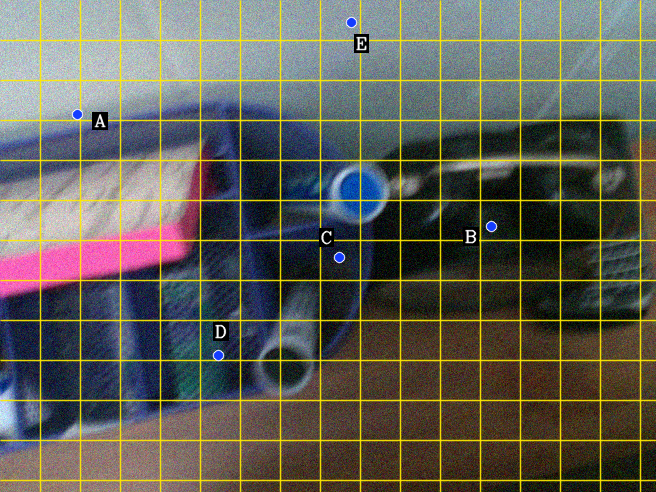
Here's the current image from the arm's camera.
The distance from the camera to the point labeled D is 29.2 centimetres.
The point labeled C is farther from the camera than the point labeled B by 9.0 centimetres.
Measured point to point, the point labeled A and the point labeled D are 12.5 centimetres apart.
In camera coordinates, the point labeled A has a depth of 22.7 centimetres.
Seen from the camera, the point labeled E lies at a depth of 21.3 centimetres.
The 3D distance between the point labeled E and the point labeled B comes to 9.0 centimetres.
